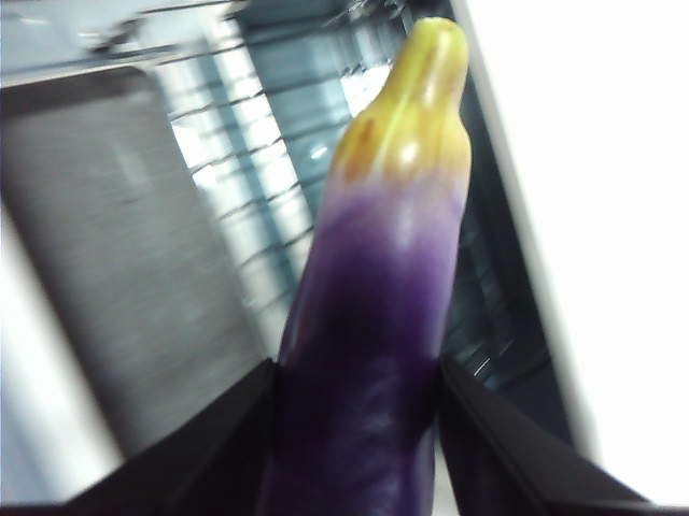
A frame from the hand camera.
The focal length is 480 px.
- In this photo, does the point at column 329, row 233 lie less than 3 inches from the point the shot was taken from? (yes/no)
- no
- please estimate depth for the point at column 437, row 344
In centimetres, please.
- 11.0 centimetres
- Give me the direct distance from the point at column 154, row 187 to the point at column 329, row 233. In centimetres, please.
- 20.3 centimetres
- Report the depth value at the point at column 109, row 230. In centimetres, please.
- 26.1 centimetres
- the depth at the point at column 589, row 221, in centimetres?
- 17.2 centimetres
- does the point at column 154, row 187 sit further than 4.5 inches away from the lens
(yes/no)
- yes
